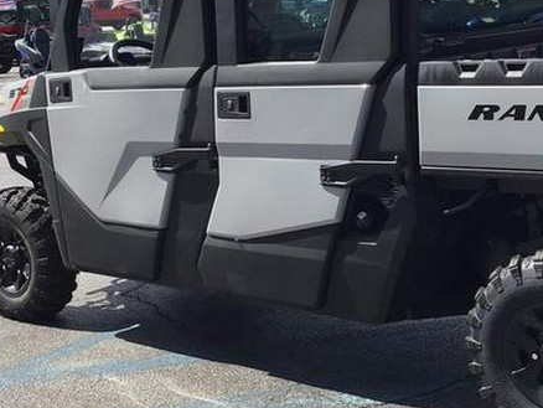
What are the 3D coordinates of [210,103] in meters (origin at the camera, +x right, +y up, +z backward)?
(-0.26, 0.43, -4.08)

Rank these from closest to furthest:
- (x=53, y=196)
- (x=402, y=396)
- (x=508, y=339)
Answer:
(x=508, y=339) → (x=402, y=396) → (x=53, y=196)

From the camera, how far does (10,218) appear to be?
526 centimetres

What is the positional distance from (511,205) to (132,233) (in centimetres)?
177

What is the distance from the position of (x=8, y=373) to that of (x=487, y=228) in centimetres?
242

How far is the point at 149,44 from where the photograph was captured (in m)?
4.37

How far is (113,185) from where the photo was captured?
453 centimetres

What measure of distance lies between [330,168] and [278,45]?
58 cm

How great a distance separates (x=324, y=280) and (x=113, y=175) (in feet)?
4.16

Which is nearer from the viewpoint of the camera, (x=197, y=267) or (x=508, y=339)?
(x=508, y=339)

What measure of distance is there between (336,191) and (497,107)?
0.76 meters

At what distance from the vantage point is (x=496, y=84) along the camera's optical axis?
10.6ft

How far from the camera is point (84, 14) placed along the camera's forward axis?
465cm

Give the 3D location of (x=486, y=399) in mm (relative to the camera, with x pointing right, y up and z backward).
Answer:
(802, -729, -3537)

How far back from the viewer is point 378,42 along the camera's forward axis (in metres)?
3.51

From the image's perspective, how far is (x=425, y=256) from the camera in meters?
3.75

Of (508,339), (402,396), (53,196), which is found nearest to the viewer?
(508,339)

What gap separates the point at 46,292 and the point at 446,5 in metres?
2.74

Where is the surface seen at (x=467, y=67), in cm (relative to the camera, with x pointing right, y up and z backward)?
(70, 49, -334)

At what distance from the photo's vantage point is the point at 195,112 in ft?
13.6

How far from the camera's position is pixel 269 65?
384cm

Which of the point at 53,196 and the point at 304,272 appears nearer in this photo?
the point at 304,272

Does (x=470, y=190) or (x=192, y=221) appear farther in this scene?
(x=192, y=221)
